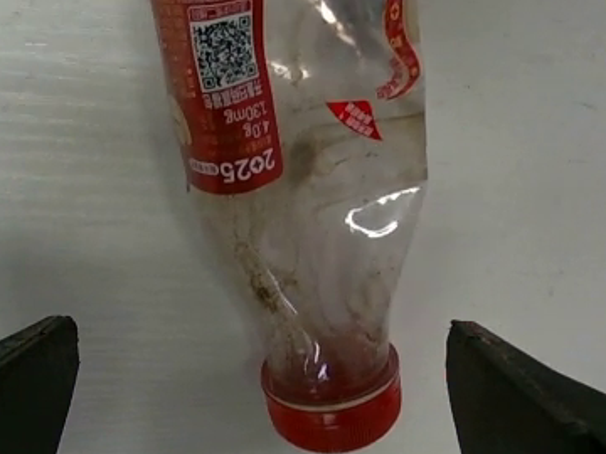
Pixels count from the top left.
Prompt: Depth to the spot at pixel 46,355, please.
Response: approx. 12.9 cm

Prompt: Depth to the spot at pixel 268,229, please.
Response: approx. 15.2 cm

Prompt: Depth to the spot at pixel 551,264, please.
Response: approx. 22.0 cm

Prompt: Depth to the spot at pixel 34,427, please.
Response: approx. 12.3 cm

